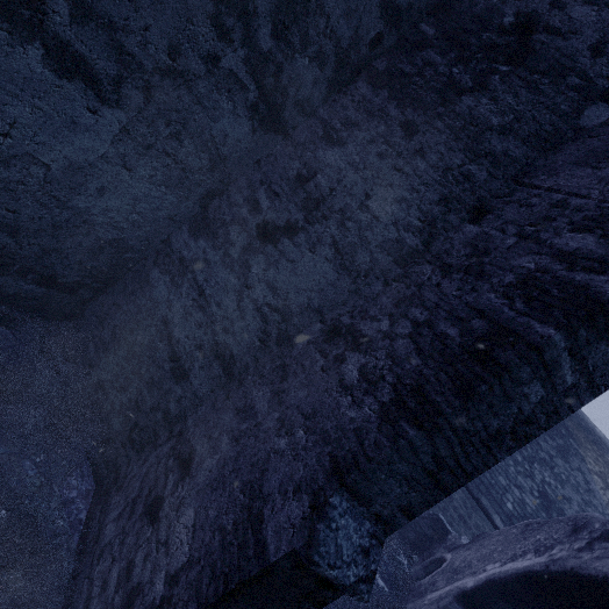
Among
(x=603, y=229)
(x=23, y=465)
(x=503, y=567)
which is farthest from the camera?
(x=503, y=567)

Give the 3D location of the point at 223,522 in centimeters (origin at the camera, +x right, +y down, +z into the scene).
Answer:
(-52, 140, 231)

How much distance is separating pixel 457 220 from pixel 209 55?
240 cm

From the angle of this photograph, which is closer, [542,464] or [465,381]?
[465,381]

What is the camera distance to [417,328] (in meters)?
2.63

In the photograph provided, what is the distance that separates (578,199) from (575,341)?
113 centimetres

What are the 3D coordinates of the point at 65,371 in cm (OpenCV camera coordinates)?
(-251, 70, 372)

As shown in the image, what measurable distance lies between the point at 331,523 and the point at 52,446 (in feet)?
9.05

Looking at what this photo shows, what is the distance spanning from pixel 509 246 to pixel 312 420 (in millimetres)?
1815

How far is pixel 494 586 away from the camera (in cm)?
677

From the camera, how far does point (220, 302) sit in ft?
12.2

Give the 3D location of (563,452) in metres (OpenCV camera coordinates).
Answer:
(10.77, 6.24, 16.17)

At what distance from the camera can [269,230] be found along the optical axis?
378 centimetres

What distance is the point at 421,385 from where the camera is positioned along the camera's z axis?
2.26m

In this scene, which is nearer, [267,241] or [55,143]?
[55,143]

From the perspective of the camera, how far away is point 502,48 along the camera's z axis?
11.7ft

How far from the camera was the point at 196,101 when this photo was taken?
317 centimetres

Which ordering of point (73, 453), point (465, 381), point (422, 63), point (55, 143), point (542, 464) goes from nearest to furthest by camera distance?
point (465, 381)
point (55, 143)
point (73, 453)
point (422, 63)
point (542, 464)

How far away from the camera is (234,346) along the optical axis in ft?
11.6

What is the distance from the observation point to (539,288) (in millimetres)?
2277

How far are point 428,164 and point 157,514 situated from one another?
12.1ft

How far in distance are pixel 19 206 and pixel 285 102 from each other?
256 cm

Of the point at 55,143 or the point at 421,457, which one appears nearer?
the point at 421,457
